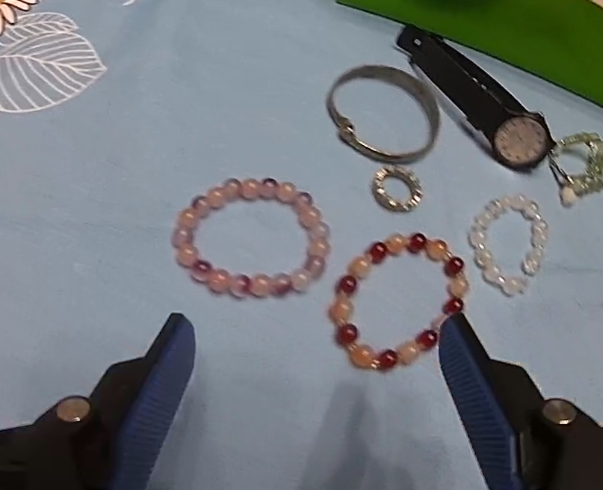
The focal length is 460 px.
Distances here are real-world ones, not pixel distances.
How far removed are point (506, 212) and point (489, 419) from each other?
0.153 meters

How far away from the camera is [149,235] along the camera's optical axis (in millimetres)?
170

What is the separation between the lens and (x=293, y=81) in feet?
0.731

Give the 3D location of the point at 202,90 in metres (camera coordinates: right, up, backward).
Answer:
(-0.048, 0.073, -0.208)

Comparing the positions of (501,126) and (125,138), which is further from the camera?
(501,126)

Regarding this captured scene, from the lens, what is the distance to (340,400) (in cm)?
15.7

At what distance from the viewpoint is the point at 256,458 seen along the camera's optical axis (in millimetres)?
143

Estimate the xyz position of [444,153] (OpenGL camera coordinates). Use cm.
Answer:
(7.3, 4.6, -22.2)

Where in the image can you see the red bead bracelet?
(397, 301)

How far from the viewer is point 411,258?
19.0cm

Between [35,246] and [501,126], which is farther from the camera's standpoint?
[501,126]

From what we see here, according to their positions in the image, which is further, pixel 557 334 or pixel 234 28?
pixel 234 28

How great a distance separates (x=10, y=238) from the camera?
156mm

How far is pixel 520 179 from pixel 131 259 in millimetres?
197

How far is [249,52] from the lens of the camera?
22.7cm

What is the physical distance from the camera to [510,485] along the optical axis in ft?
0.221

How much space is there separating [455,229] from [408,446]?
0.099m

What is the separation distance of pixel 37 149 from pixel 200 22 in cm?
11.7
